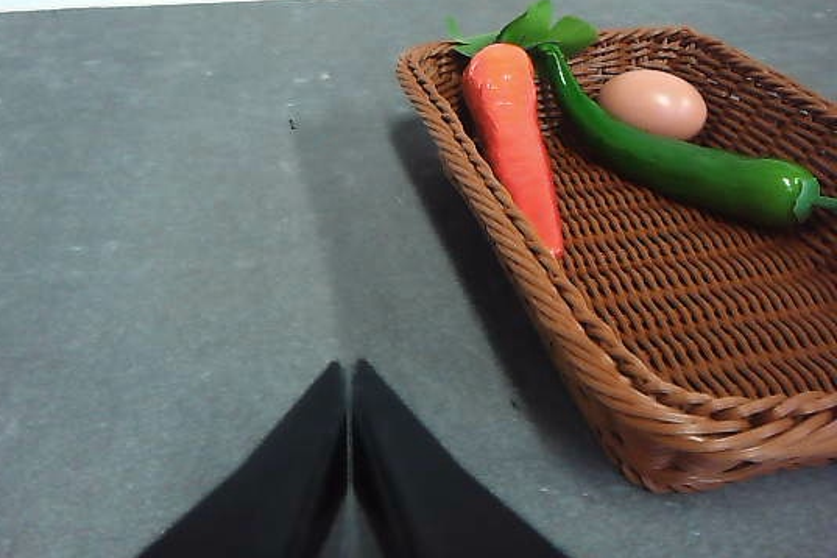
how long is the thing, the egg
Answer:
2.3 inches.
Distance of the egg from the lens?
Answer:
15.8 inches.
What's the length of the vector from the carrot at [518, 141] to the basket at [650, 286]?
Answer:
3.6 inches.
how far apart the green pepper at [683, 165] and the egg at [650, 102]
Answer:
2.3 inches.
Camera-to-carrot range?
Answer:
13.8 inches.
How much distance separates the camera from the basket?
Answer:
12.4 inches.
